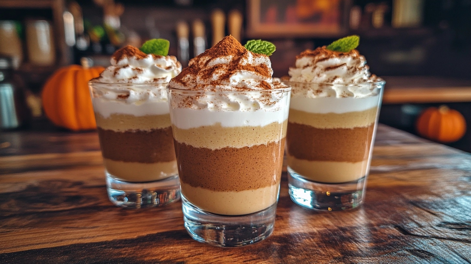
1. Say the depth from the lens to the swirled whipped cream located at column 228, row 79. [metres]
Around 0.216 m.
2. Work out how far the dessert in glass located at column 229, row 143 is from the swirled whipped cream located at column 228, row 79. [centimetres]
Around 4.0 cm.
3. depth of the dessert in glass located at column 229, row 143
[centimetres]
Around 21.5 cm.
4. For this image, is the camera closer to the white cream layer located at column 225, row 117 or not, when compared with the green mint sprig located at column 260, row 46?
Yes.
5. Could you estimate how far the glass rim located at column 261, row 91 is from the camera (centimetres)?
Around 20.8 cm.
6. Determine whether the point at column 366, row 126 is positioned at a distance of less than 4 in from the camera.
No.
